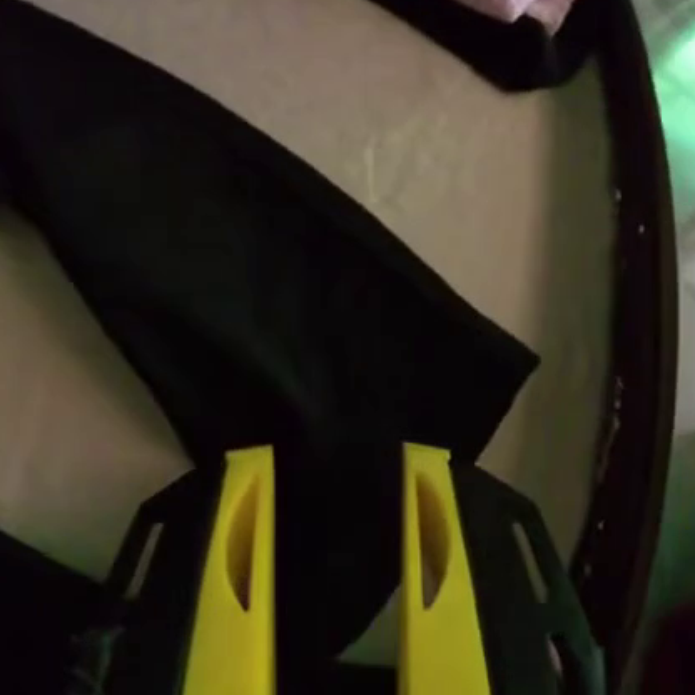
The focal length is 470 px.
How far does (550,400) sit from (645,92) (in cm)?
21.9

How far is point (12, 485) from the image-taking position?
17.6 cm

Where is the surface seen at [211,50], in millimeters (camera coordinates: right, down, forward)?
(-78, -182, 255)

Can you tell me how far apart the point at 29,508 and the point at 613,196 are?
0.38m

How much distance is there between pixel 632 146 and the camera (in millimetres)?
268

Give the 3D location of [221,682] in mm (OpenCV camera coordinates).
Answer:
(-19, 48, 55)

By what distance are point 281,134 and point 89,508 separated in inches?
8.31

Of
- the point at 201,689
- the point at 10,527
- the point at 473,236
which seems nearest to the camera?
the point at 201,689

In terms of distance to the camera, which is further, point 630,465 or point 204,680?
point 630,465

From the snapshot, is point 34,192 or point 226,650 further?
point 34,192

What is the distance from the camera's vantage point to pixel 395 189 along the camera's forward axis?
251 mm

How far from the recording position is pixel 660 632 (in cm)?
15.3

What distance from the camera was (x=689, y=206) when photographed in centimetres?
22.9

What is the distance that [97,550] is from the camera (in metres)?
0.18

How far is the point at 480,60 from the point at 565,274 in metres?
0.15

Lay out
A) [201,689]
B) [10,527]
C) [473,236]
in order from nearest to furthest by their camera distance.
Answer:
[201,689], [10,527], [473,236]

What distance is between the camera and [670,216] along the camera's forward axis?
0.22 metres

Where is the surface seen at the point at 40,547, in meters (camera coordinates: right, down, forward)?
(-0.141, 0.084, 0.172)

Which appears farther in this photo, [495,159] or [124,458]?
[495,159]

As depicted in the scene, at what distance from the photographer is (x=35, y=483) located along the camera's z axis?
179mm

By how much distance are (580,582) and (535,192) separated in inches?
8.76

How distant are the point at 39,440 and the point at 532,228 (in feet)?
0.92

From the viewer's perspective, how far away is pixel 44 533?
17.4cm
